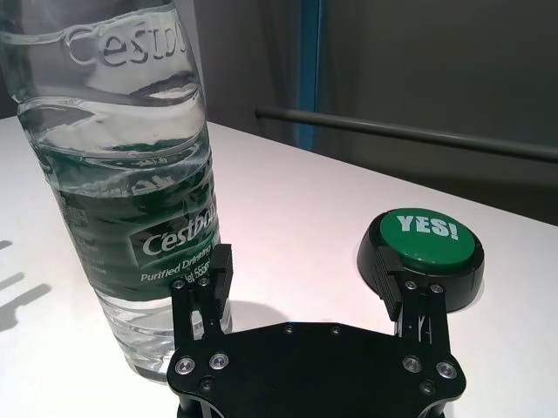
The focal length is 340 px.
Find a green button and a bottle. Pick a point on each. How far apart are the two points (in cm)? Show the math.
Green button: pixel (431, 243), depth: about 22.9 cm
Bottle: pixel (101, 77), depth: about 9.6 cm
Offset in the image plane: about 16.2 cm
Depth offset = 22.9 - 9.6 = 13.3 cm
Total distance = sqrt(offset in the image plane^2 + depth offset^2) = sqrt(16.2^2 + 13.3^2) = 21.0 cm
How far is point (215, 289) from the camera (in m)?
0.145
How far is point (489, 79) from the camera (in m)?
0.536
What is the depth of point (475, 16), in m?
0.493
